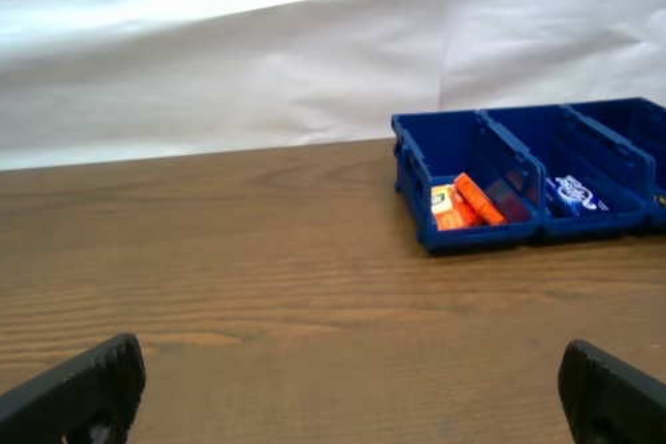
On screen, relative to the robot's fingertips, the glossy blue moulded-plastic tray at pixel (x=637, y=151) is higher.
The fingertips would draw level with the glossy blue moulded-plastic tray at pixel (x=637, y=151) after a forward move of 30.5 cm.
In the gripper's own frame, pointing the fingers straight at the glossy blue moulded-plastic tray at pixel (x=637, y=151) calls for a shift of 24.1 cm right and 5.2 cm down.
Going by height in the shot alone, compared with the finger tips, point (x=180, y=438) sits lower.
